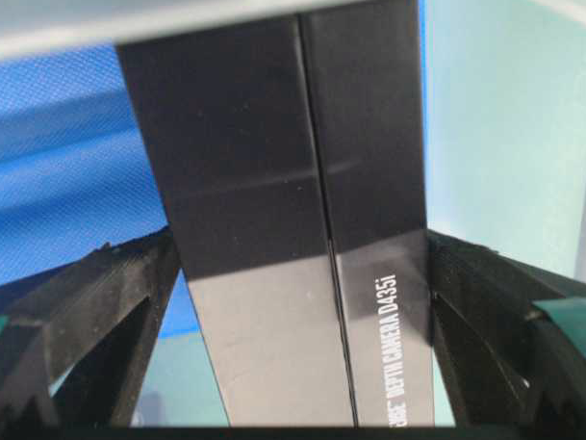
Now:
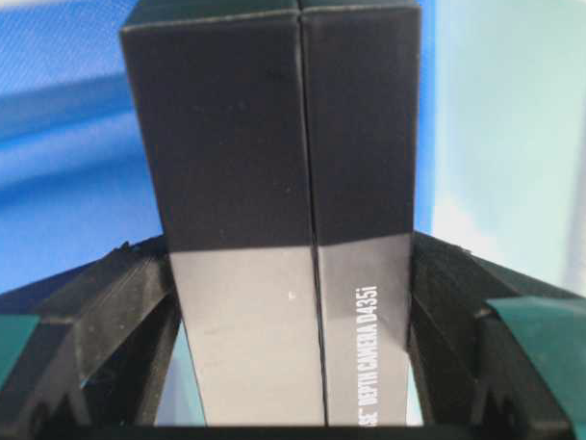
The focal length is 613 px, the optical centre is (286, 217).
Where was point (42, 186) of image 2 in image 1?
[20, 228]
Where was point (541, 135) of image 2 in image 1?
[546, 167]
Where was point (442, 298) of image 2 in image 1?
on the gripper
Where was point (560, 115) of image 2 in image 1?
[566, 146]
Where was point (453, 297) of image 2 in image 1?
on the gripper
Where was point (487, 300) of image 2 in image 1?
on the gripper
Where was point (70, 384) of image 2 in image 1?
on the gripper
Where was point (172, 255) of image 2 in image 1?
moved
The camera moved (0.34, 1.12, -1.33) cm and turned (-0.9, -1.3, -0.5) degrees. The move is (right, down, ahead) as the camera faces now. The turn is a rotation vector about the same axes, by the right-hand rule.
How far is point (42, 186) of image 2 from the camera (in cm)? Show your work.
In image 1: (20, 228)
Lens distortion: small
Without the rotation = (20, 228) rotated by (0.9, 1.3, 0.5) degrees = (36, 216)
Shift in y = 216 − 186 = 30 px
Pixels from centre = 216 − 217 = -1 px
Depth = (focal length × move down − pixels from centre × move ahead) / shift = (613 × 1.12 − (-1) × (-1.33)) / 30 = (686.56 − 1.33) / 30 = 685.23 / 30 = 22.8 cm
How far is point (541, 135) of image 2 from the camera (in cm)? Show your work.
In image 1: (546, 167)
Lens distortion: small
Without the rotation = (546, 167) rotated by (0.9, 1.3, 0.5) degrees = (563, 159)
Shift in y = 159 − 135 = 24 px
Pixels from centre = 159 − 217 = -58 px
Depth = (focal length × move down − pixels from centre × move ahead) / shift = (613 × 1.12 − (-58) × (-1.33)) / 24 = (686.56 − 77.14) / 24 = 609.42 / 24 = 25.4 cm
